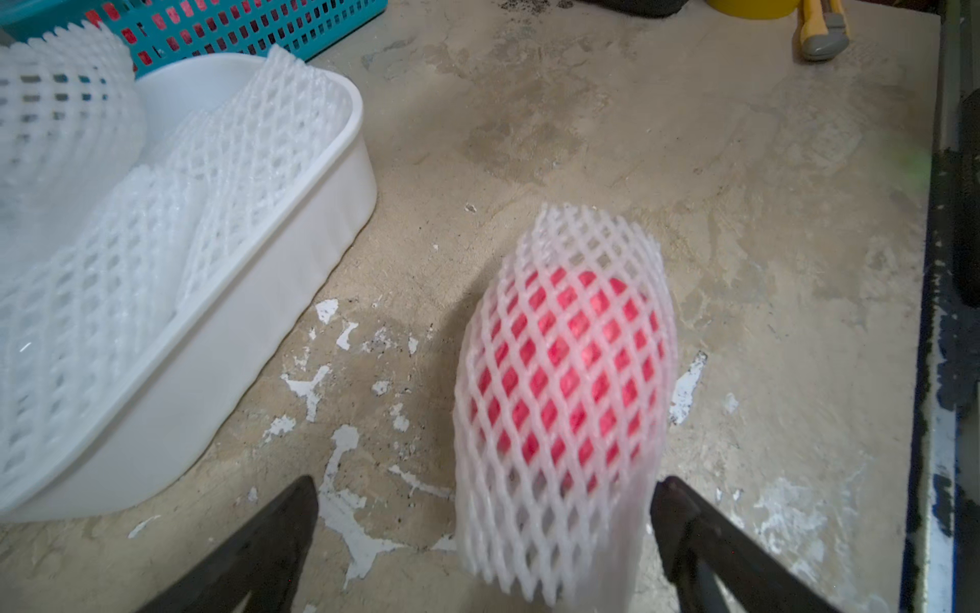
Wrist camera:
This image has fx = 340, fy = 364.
the depth move for the tray near [297, 297] to reach the sixth apple near [583, 352], relative to the camera, is closer
The tray near [297, 297], compared to the sixth apple near [583, 352], appears on the left side in the image.
